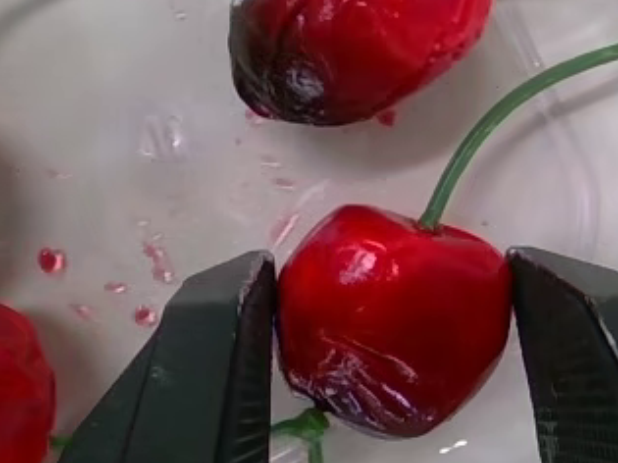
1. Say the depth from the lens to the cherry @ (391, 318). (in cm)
9.2 cm
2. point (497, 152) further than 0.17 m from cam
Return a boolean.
false
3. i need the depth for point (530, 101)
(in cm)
10.6 cm
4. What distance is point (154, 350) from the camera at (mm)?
75 mm
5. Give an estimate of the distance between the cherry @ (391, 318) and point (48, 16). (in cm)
6.0 cm
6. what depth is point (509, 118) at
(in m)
0.107 m
